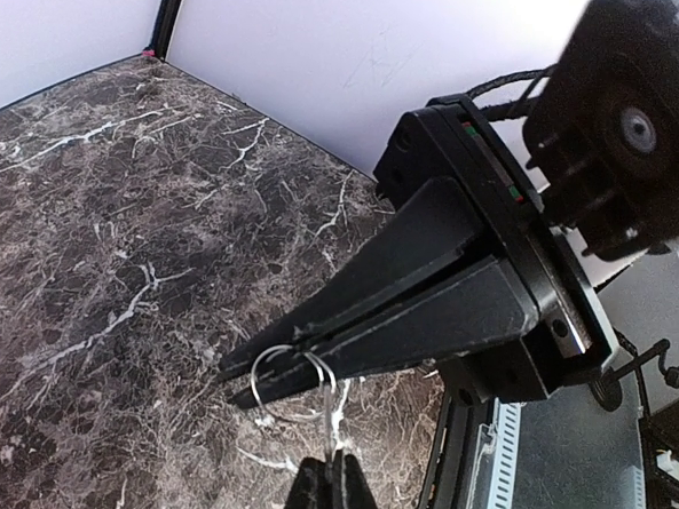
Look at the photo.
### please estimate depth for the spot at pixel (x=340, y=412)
0.355 m

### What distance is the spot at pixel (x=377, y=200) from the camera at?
0.624 m

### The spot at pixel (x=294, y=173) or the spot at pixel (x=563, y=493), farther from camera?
the spot at pixel (x=294, y=173)

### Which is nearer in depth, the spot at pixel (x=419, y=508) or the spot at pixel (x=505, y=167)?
the spot at pixel (x=505, y=167)

